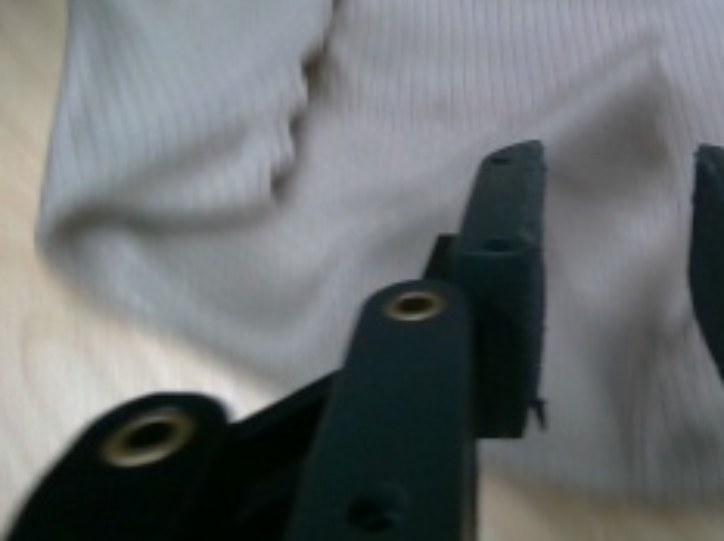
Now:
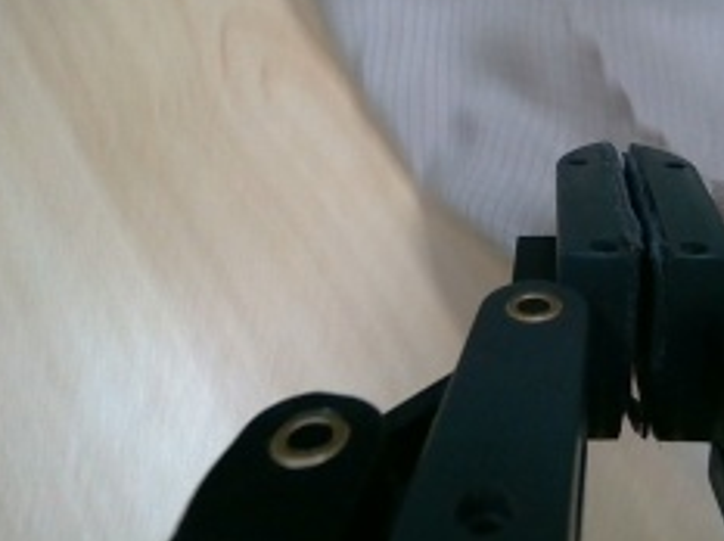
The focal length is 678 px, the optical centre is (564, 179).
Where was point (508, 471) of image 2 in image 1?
on the gripper
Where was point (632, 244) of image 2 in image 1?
on the gripper
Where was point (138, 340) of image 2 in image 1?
out of view
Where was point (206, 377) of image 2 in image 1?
out of view
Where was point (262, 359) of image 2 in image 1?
out of view
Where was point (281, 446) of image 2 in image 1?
on the gripper
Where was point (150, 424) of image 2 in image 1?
out of view
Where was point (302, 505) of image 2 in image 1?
on the gripper
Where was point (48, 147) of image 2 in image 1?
out of view
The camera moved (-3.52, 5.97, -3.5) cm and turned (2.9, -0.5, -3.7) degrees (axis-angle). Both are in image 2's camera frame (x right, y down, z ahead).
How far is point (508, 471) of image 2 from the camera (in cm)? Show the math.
Match in image 1: it moves with the camera, so can't triangulate
Depth by eye ≈ 5.1 cm
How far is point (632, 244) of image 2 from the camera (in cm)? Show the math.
Match in image 1: it moves with the camera, so can't triangulate
Depth by eye ≈ 8.1 cm
